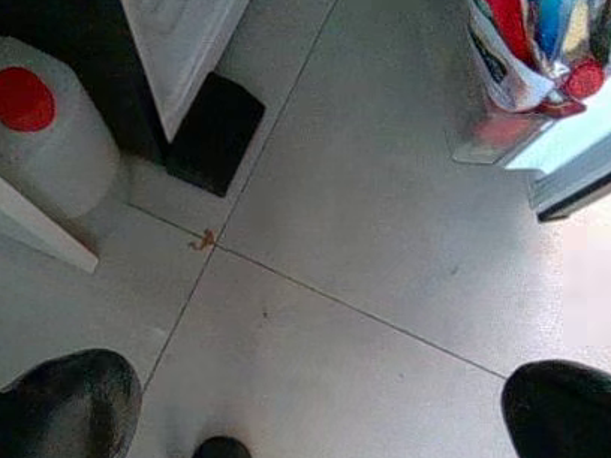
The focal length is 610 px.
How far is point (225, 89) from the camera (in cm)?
62.6
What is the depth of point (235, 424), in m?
0.64
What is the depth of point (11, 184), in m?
0.45
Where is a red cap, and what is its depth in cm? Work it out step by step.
Location: (23, 99)
Edge pixels: (1, 122), (42, 81)
Span in the image = sqrt((42 - 1)**2 + (122 - 81)**2) = 58 px
Real span ~ 4.3 cm
Depth = focal length * real span / span in the image = 610 * 4.3 / 58 = 45.2 cm
